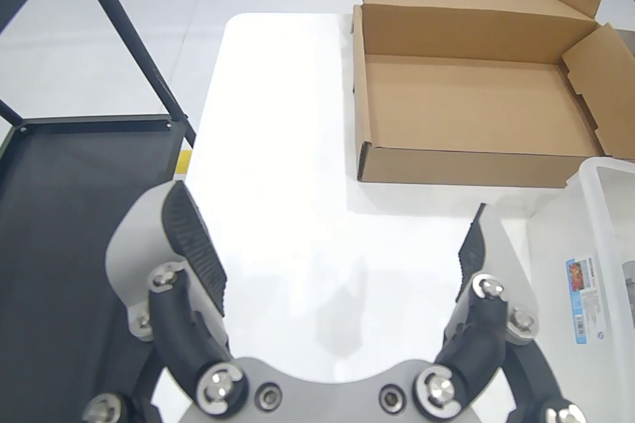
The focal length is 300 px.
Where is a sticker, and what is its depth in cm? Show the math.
Pixel: (581, 271)
Endpoints: (581, 257), (592, 342)
Size in pixels = sqrt((592 - 581)^2 + (342 - 257)^2) = 86 px
True size: about 5.9 cm
Depth = focal length * true size / size in pixels = 300 * 5.9 / 86 = 20.6 cm
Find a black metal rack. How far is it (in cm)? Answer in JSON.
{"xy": [27, 334], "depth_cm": 39.0}
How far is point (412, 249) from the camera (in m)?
0.282
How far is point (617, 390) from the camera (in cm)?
16.2
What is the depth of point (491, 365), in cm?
6.7
